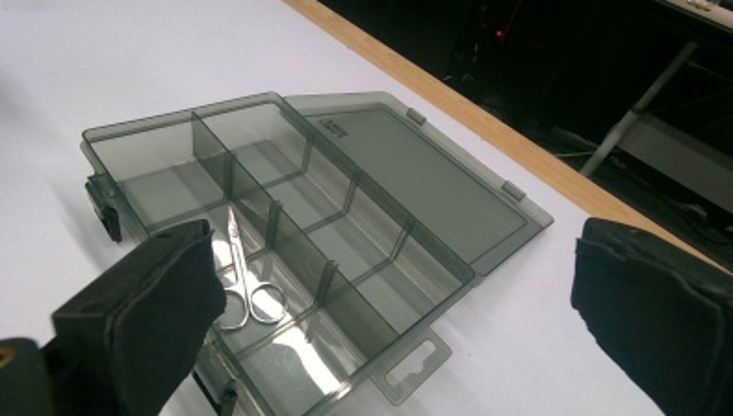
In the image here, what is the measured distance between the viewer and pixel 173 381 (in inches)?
2.78

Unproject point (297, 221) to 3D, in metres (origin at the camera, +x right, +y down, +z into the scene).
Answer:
(-0.046, 0.009, 0.267)

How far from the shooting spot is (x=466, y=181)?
1.139 ft

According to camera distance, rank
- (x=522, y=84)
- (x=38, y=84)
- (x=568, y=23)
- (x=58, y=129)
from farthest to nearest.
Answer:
(x=522, y=84) → (x=568, y=23) → (x=38, y=84) → (x=58, y=129)

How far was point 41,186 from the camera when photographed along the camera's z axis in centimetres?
23.6

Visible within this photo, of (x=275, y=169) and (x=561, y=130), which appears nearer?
(x=275, y=169)

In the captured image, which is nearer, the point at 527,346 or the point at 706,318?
the point at 706,318

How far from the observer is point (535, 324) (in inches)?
10.30

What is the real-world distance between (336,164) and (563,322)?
18.6 centimetres

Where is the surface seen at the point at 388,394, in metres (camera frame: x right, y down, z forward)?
(0.009, 0.079, 0.170)

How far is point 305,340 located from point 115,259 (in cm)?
11.3

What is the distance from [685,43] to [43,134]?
1.665m

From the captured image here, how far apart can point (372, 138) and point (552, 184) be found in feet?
0.658

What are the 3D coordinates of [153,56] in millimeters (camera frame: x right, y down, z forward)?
(-196, -139, 365)

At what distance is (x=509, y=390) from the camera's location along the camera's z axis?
0.732 ft

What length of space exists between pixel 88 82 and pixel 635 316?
1.254ft

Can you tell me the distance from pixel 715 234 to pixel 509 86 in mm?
1023

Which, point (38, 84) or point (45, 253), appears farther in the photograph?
point (38, 84)

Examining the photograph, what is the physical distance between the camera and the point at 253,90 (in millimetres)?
369

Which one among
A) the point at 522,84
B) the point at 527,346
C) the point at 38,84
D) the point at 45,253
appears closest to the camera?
the point at 45,253

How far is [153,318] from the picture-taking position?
0.065 metres

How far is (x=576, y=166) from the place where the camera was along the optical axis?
5.618 ft

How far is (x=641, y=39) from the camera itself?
4.460 feet
